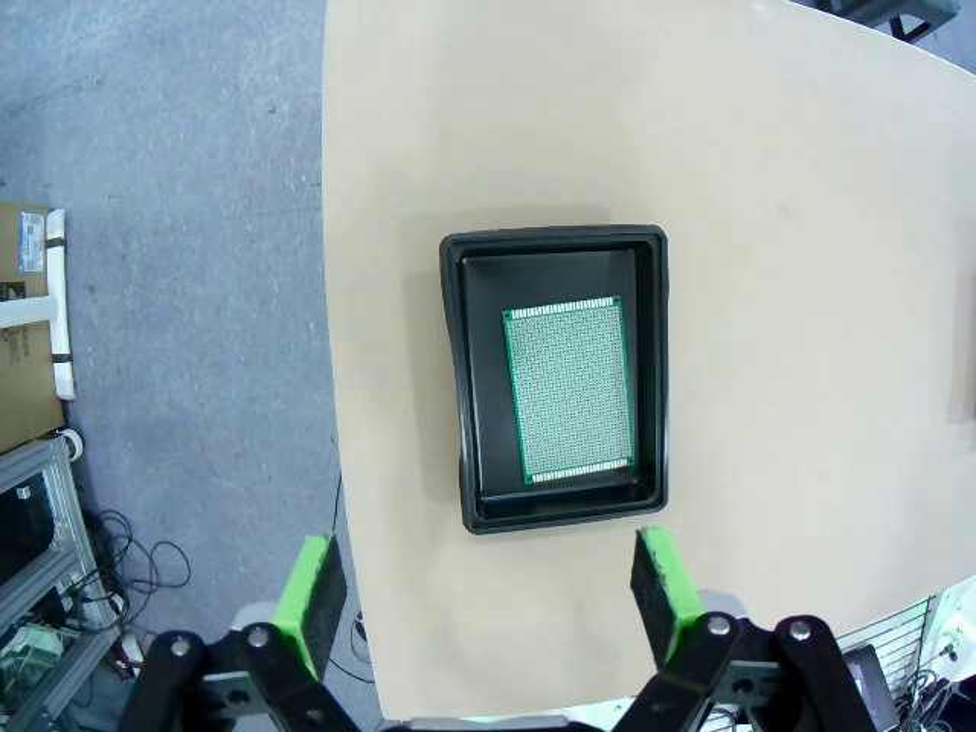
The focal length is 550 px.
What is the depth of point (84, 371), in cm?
114.2
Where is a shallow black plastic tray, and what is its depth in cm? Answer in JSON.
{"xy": [496, 273], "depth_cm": 34.2}
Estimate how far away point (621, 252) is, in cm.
34.4
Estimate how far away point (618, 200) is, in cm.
34.6
